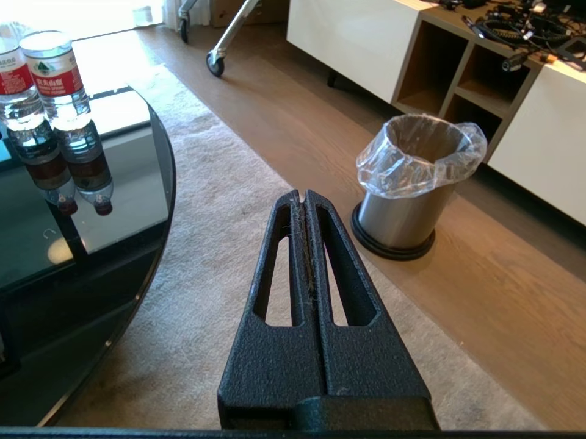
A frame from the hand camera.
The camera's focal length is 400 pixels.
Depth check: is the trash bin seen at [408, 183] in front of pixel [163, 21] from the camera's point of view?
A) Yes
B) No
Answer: A)
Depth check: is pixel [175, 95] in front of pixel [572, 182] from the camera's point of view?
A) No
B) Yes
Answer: A)
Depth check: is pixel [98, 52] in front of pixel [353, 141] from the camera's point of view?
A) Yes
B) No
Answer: B)
